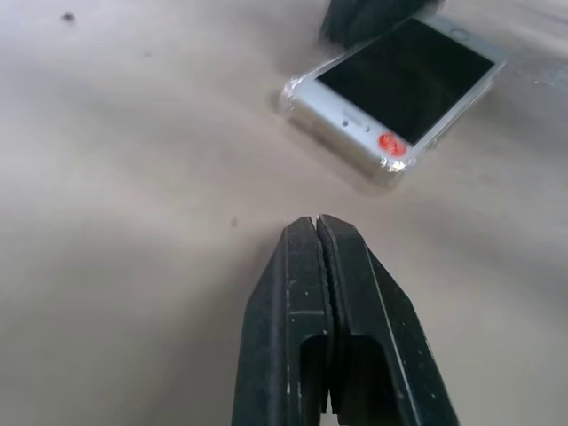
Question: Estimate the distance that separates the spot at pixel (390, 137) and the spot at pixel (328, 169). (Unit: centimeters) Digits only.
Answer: 3.0

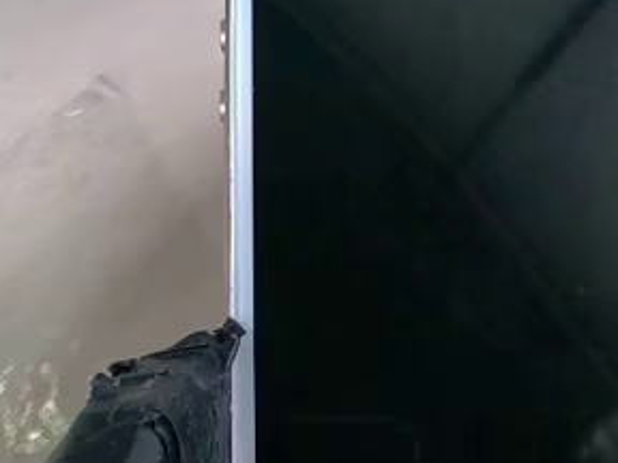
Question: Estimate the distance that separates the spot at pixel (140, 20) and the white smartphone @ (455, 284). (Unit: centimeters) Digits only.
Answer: 7.7

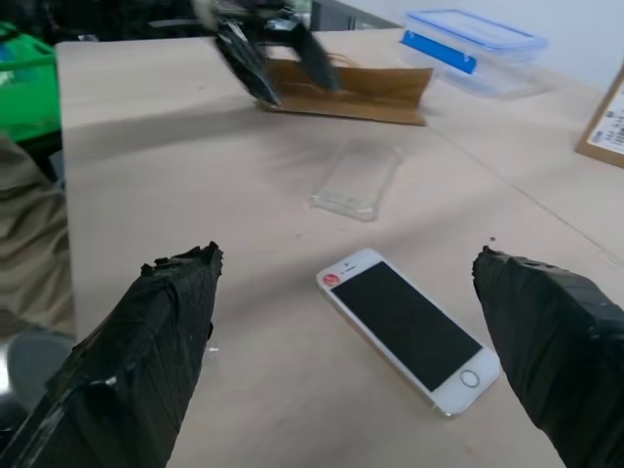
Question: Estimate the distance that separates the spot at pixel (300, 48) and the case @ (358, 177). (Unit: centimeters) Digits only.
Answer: 11.8

